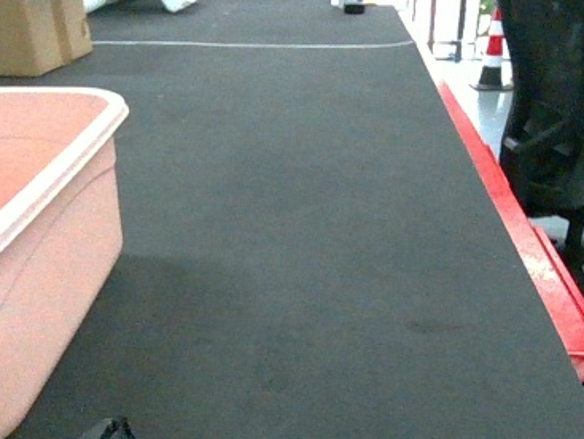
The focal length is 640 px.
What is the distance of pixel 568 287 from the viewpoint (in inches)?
21.95

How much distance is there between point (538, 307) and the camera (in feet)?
1.705

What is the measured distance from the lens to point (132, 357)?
46.9 cm

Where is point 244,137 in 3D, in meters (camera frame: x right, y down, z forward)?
(-0.068, -0.115, 0.939)

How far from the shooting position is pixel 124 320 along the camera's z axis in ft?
1.686

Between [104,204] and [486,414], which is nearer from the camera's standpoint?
[486,414]

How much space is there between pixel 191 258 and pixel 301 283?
0.375 ft

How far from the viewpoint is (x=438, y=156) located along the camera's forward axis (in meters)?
0.860

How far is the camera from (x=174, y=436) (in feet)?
1.299

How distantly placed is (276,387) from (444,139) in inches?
23.03

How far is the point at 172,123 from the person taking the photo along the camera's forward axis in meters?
1.005

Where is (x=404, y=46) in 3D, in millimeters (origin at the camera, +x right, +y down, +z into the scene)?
(263, -398, 1522)

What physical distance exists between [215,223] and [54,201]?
0.277 metres

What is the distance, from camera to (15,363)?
14.85 inches

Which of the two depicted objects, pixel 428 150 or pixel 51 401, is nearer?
pixel 51 401

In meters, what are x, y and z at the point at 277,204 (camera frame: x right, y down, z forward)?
(-0.016, -0.015, 0.725)

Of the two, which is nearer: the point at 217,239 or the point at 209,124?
the point at 217,239

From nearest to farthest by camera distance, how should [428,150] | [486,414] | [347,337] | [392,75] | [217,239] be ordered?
[486,414] < [347,337] < [217,239] < [428,150] < [392,75]

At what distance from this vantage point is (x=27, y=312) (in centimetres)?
38.9

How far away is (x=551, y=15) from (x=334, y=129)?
0.862 m

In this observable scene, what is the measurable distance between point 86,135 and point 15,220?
0.430ft

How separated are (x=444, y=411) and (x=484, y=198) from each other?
380 mm

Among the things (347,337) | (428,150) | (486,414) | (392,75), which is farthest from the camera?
(392,75)
